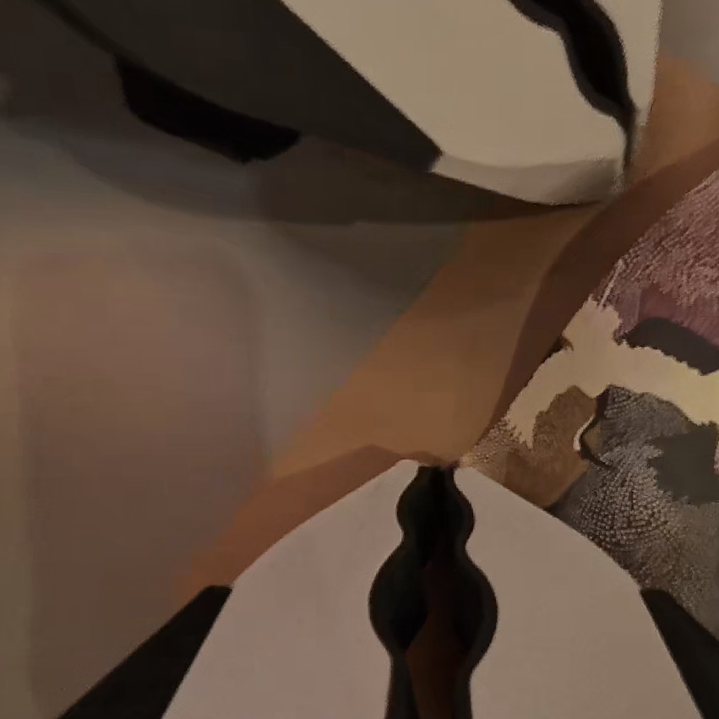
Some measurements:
Input: I'd like the distance from the camera to pixel <146, 258>. I need it in m. A rough figure will do. Just the number.
Output: 0.16
Input: Estimate how far from the lens pixel <507, 336> is. I need it in m. A rough figure will do. Just the number.
Output: 0.15
Input: Is it the case that pixel <244, 313> is closer to the camera than pixel <672, 482>? True or false?
Output: false
Input: Between pixel <484, 600> and pixel <340, 168>, what's closest to the camera?
Output: pixel <484, 600>
Input: Camera-to-pixel <2, 629> range? I need it in m. A rough figure will do. Just the number.
Output: 0.15
